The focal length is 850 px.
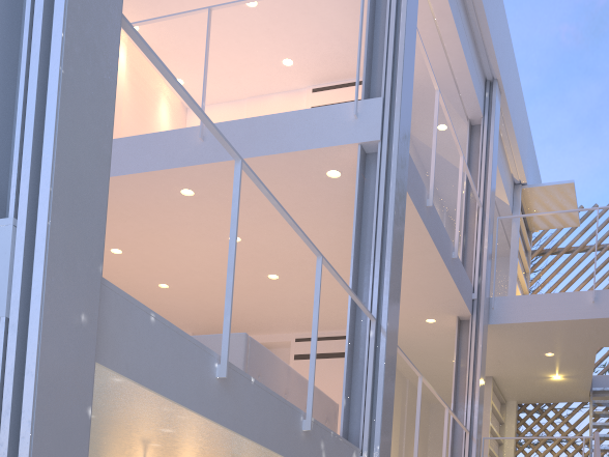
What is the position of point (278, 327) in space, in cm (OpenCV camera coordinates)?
(-17, 59, 555)

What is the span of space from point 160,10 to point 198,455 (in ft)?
9.97

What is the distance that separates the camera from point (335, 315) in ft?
17.3

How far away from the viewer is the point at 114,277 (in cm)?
499

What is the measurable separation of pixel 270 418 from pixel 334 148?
1.50 meters

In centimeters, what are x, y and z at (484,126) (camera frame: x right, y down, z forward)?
(105, -54, 557)

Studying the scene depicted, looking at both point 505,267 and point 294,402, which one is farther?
point 505,267

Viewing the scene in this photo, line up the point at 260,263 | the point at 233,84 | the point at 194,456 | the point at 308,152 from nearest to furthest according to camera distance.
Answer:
the point at 194,456, the point at 308,152, the point at 260,263, the point at 233,84

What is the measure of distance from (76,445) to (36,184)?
424 mm

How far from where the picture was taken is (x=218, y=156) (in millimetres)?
3806

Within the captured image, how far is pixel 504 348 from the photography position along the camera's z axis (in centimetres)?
559

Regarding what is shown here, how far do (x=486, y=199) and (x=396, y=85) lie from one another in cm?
191

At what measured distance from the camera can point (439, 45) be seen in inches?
200

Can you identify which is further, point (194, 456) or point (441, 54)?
point (441, 54)

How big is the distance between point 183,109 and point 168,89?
178 millimetres

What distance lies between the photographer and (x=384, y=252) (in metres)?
3.39

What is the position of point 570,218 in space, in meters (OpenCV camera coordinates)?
(2.03, -0.07, 7.01)

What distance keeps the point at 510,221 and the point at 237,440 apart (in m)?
4.80

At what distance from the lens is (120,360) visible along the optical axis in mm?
1735

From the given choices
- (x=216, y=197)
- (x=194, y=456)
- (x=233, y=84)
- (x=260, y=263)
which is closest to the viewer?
(x=194, y=456)

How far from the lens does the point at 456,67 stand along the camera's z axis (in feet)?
17.1

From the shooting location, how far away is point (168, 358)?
6.25 feet

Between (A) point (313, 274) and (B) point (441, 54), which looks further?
(B) point (441, 54)
